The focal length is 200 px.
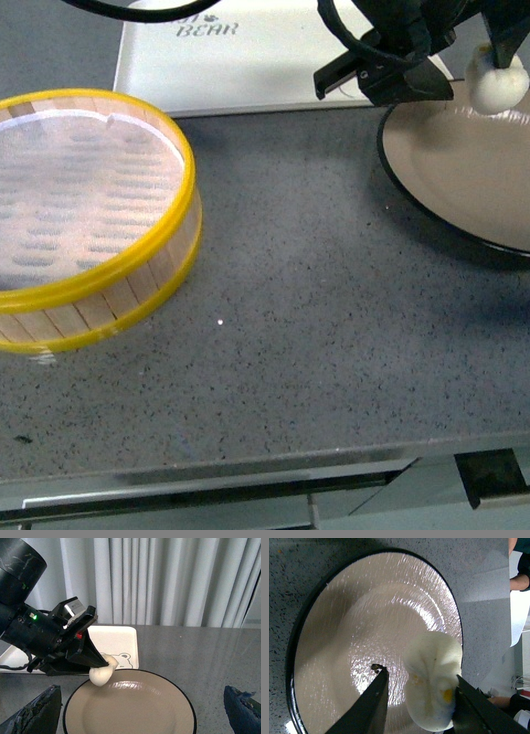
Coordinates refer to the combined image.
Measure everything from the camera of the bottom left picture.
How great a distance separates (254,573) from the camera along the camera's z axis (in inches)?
25.81

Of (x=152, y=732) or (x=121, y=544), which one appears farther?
(x=121, y=544)

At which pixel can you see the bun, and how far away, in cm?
(100,674), 34.2 cm

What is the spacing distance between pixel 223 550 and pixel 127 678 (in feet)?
1.70

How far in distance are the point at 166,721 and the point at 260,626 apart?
0.63m

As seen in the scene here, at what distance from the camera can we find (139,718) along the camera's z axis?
14.13 inches

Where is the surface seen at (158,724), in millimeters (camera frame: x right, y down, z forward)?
(50, 156, 347)

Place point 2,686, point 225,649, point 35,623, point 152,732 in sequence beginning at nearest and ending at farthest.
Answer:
point 35,623 → point 152,732 → point 2,686 → point 225,649

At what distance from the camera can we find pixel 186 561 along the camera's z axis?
67.2 centimetres

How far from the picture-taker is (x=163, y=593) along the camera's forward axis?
72.0 centimetres

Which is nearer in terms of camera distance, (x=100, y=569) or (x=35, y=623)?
(x=35, y=623)

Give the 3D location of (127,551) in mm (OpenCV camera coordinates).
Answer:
(-8, -256, 626)

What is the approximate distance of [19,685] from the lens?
448 mm

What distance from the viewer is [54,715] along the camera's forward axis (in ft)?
0.29

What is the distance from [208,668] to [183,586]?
32.0 centimetres

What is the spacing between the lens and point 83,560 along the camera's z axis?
26.41 inches

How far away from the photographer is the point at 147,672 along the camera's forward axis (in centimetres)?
43.1

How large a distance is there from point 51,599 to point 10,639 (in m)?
0.52
